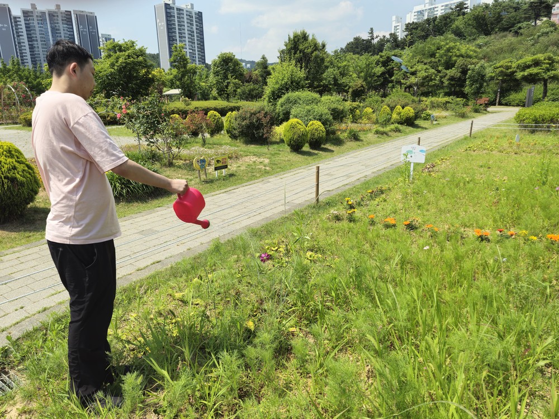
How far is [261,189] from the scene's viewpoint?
301 inches

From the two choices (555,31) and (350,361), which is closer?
(350,361)

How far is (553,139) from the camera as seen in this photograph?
36.7 ft

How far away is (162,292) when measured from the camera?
299cm

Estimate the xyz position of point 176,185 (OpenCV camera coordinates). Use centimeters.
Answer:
(-51, -12, 170)

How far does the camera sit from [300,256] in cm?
309

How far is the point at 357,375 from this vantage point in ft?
5.84

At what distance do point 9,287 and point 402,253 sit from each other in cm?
395

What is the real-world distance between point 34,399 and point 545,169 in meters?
6.95

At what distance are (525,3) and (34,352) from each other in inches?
3668

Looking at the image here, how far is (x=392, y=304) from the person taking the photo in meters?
2.16

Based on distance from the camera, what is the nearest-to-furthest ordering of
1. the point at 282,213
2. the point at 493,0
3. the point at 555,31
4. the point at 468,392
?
the point at 468,392
the point at 282,213
the point at 555,31
the point at 493,0

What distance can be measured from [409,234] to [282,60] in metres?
24.6

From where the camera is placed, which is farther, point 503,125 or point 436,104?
point 436,104

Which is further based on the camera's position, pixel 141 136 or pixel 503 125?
pixel 503 125

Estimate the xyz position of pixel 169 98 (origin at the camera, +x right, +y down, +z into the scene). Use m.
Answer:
(-12.70, -12.89, 39.34)

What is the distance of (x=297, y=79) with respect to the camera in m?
17.4

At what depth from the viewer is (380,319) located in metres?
2.07

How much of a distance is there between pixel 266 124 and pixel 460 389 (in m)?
12.3

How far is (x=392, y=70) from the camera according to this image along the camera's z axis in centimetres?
4091

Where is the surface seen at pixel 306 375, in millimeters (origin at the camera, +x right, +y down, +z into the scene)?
(154, 947, 1938)

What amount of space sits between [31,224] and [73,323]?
4.81 m

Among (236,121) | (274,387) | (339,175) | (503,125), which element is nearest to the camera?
(274,387)
